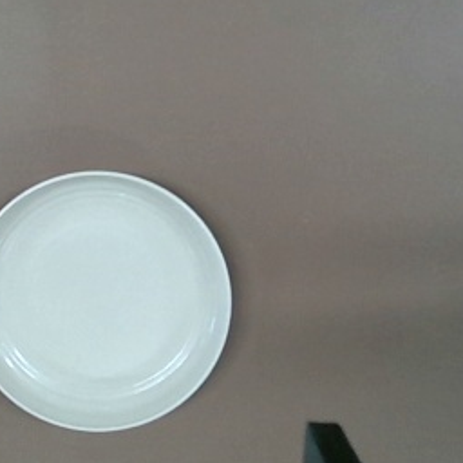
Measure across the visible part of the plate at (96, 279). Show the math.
Actual span ≈ 19.9 cm
Opposite edges: (97, 172), (97, 431)
Apparent span = 431 - 172 = 259 px
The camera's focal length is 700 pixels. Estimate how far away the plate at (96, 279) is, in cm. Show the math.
Depth = focal length · actual span / apparent span = 700 · 19.9 / 259 = 53.8 cm
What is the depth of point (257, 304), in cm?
54.3
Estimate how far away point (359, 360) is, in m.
0.546
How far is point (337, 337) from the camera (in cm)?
54.4
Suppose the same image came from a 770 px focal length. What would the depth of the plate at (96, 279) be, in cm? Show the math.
Depth = focal length · actual span / apparent span = 770 · 19.9 / 259 = 59.2 cm
